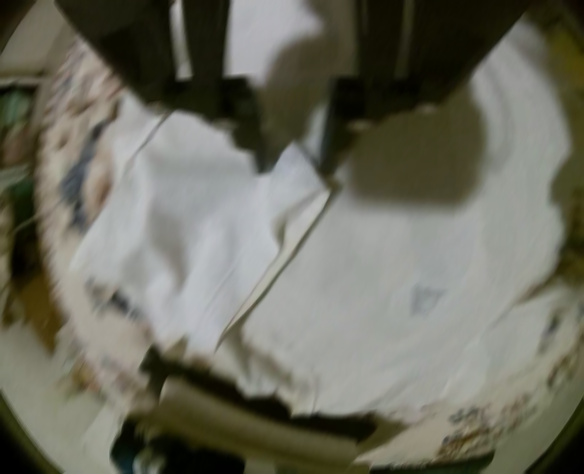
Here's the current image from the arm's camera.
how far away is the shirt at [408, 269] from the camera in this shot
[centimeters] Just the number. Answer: 11.2
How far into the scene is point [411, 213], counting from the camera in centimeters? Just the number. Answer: 10.1
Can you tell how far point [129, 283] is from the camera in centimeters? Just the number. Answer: 13.4
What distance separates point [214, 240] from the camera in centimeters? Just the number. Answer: 12.7
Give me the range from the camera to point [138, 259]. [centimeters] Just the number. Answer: 13.2
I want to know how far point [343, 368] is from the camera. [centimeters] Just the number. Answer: 14.0
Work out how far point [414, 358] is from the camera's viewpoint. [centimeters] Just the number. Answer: 12.9
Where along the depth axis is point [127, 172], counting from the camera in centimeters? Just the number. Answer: 11.8
